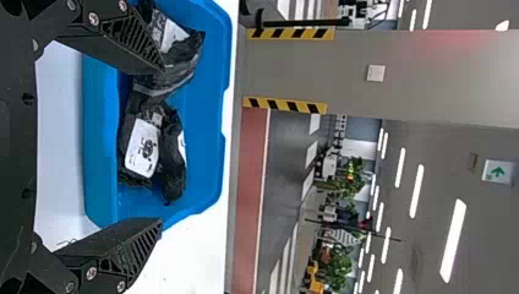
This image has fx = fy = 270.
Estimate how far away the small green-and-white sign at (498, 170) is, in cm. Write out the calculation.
True size ≈ 22.9 cm
Edges: (497, 183), (499, 161)
Size in pixels = √((499 - 497)² + (183 - 161)²) = 22 px
Depth = focal length × true size / size in pixels = 270 × 22.9 / 22 = 281.0 cm
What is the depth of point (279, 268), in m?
5.42
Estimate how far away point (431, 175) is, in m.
5.24
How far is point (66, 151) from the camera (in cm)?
28.8
